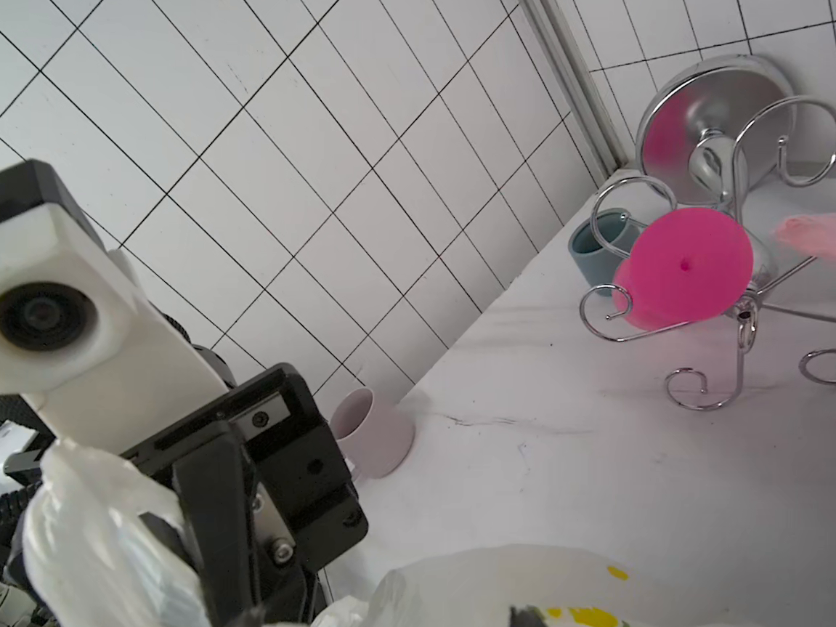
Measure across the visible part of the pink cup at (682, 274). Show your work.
Physical size ≈ 7.7 cm
Opposite edges: (668, 212), (694, 322)
Apparent size = √((694 - 668)² + (322 - 212)²) = 113 px
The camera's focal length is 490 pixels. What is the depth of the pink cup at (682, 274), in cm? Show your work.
Distance from the camera = focal length × physical size / apparent size = 490 × 7.7 / 113 = 33.4 cm
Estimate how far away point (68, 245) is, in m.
0.11
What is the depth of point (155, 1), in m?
0.55
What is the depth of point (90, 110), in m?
0.56
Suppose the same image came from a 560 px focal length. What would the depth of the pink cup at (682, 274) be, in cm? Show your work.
Distance from the camera = focal length × physical size / apparent size = 560 × 7.7 / 113 = 38.2 cm
